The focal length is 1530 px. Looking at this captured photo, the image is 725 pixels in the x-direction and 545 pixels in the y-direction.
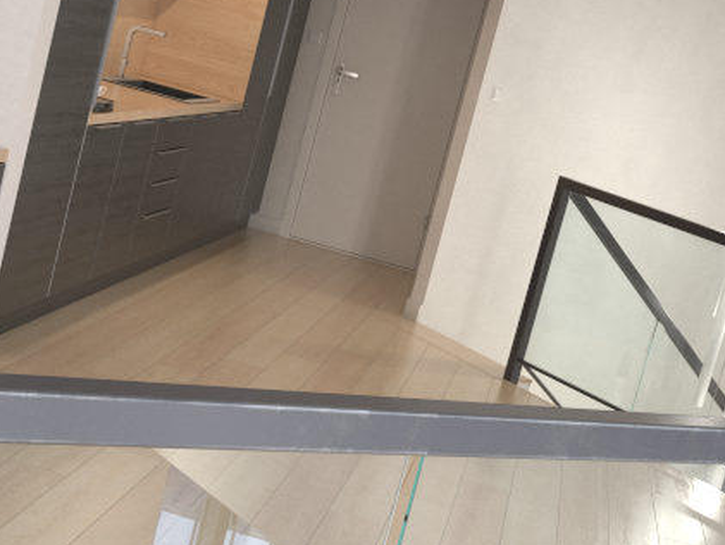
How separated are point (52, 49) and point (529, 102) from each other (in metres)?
3.41

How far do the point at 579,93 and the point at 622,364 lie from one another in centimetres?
212

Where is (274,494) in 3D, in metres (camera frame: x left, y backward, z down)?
(0.09, -1.59, 0.23)

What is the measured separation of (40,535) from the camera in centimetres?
144

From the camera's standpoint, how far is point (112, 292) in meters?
6.95

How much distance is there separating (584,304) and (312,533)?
17.7 feet

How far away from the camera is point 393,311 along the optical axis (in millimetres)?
8230

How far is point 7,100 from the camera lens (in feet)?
17.0

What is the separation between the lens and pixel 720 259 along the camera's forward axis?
6.34 metres

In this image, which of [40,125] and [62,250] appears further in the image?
[62,250]

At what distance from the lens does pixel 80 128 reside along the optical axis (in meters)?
5.85

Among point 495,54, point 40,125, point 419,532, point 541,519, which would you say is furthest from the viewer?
point 495,54

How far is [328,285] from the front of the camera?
334 inches

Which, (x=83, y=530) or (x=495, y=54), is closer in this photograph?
(x=83, y=530)

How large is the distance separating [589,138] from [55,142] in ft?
12.2

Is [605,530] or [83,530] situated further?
[605,530]

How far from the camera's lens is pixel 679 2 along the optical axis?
8.56m

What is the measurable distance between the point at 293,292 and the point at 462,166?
3.62 feet

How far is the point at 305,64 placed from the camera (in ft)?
31.6

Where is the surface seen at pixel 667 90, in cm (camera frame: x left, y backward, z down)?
(-175, -870, -104)

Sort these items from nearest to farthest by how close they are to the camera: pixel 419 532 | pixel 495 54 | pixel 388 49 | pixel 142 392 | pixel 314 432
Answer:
pixel 142 392 < pixel 314 432 < pixel 419 532 < pixel 495 54 < pixel 388 49

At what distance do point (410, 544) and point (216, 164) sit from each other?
663 centimetres

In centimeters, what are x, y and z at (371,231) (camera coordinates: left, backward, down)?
(-6, -970, -26)
